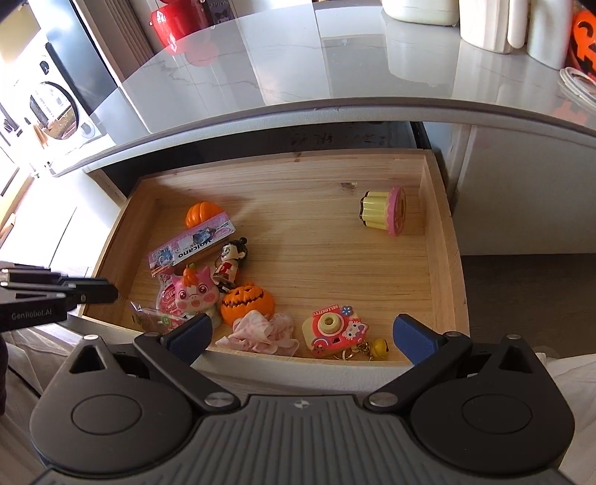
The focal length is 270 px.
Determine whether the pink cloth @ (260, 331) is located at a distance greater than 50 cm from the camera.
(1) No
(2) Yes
1
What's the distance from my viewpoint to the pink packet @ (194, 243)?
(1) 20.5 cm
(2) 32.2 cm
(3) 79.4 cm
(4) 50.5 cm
2
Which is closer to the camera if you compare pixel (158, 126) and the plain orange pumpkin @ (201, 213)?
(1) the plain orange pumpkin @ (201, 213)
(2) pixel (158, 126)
2
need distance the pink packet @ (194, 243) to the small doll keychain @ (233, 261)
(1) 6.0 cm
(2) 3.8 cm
1
